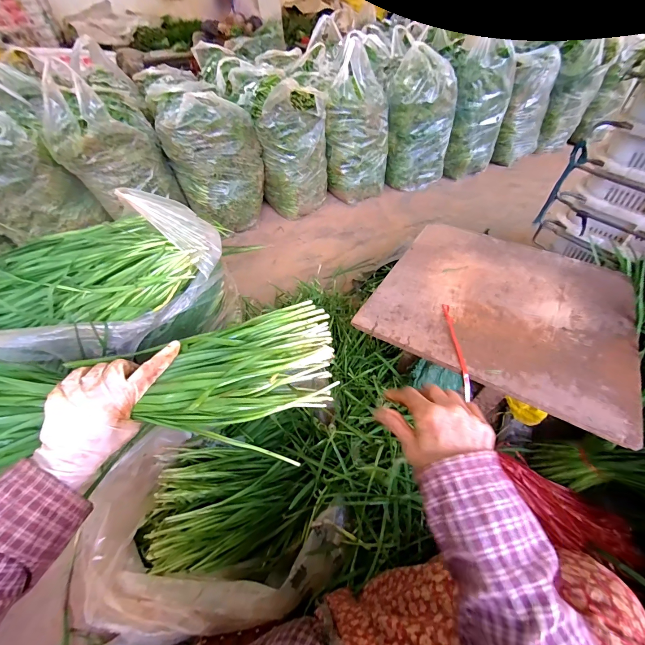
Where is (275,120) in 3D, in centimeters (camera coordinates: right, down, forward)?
(-18.2, -77.5, 118.2)

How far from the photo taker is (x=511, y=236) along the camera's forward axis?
1431mm

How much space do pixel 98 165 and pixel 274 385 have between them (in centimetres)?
114.4

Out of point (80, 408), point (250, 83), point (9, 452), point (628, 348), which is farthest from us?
point (250, 83)

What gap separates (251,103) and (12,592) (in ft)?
4.759

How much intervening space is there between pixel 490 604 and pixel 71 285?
666 millimetres

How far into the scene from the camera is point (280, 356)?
357 millimetres

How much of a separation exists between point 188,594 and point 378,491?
0.335 meters

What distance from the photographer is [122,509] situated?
1.773ft

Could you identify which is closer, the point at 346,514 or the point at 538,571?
the point at 538,571

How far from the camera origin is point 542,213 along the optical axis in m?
0.816

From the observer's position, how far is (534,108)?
1607mm

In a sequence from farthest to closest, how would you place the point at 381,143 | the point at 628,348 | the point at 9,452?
the point at 381,143
the point at 628,348
the point at 9,452

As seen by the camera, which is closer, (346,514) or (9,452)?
(9,452)

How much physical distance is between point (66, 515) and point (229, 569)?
0.384 m

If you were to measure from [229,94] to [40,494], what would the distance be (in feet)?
5.653

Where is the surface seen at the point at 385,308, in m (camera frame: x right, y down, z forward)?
(0.120, -0.027, 0.587)

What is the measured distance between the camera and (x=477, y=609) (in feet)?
0.780

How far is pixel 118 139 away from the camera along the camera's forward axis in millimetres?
1050

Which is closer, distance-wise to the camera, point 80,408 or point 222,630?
point 80,408

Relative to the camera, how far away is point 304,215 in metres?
1.503

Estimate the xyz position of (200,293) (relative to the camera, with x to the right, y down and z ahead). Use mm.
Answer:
(-220, -53, 555)

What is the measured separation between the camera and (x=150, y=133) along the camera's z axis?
118.5 cm
